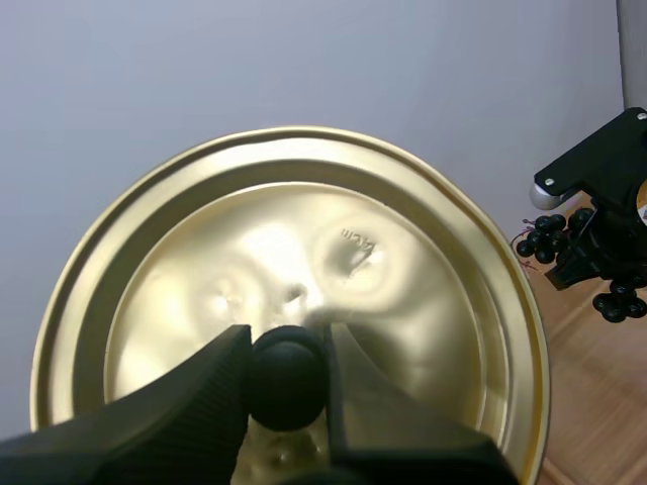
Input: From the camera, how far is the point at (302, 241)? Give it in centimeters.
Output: About 14.9 centimeters
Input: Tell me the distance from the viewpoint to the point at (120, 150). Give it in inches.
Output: About 13.6 inches
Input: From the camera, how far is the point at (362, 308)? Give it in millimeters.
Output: About 145 millimeters
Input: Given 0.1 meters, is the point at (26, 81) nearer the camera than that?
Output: No
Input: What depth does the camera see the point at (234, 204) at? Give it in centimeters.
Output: About 15.2 centimeters
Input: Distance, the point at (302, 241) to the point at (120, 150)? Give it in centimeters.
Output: About 27.5 centimeters
